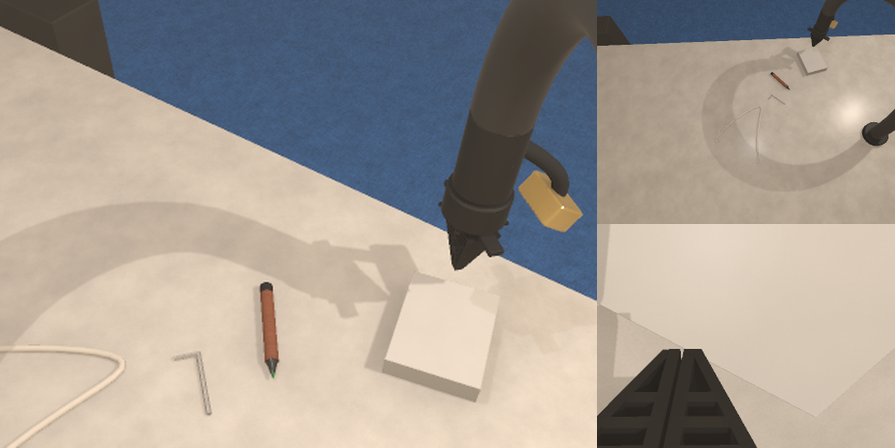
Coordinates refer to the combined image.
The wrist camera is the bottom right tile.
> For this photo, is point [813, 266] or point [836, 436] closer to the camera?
point [813, 266]
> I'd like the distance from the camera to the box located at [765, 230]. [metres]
about 0.134 m
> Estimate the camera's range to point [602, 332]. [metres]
about 0.186 m
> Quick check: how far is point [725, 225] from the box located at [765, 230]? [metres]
about 0.012 m
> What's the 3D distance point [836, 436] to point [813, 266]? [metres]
about 0.115 m
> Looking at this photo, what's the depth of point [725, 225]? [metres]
about 0.132 m
